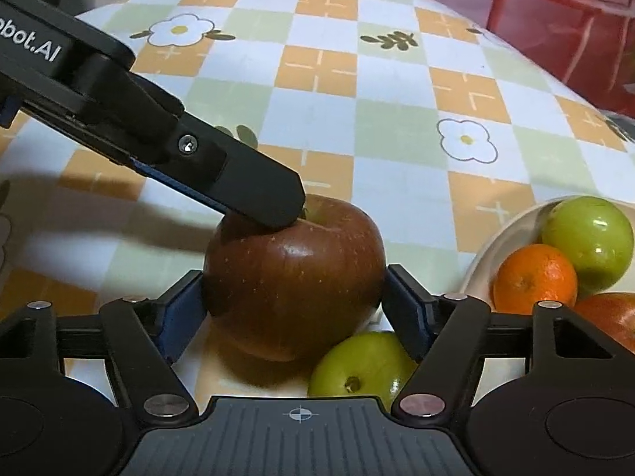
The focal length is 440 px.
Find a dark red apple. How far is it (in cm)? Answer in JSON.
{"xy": [290, 293], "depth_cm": 11.6}
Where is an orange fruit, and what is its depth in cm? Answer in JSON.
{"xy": [536, 272], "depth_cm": 15.4}
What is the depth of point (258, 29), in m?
0.338
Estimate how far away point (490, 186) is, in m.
0.231
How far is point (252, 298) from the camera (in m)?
0.117
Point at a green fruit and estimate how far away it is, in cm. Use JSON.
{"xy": [588, 230], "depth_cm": 15.7}
